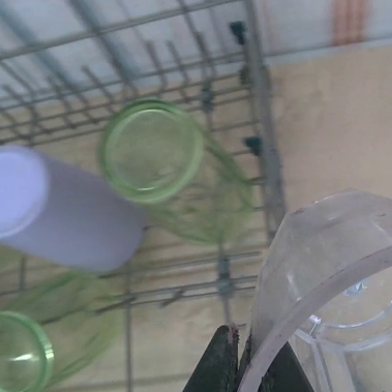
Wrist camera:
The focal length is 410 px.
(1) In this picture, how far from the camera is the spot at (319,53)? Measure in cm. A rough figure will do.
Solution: 44 cm
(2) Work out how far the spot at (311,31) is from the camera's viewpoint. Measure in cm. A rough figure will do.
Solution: 44 cm
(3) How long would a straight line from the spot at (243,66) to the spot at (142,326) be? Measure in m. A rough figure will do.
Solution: 0.29 m
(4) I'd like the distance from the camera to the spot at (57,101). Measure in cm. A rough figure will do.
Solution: 53 cm
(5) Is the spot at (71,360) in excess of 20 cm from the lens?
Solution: yes
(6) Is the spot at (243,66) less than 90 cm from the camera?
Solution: yes
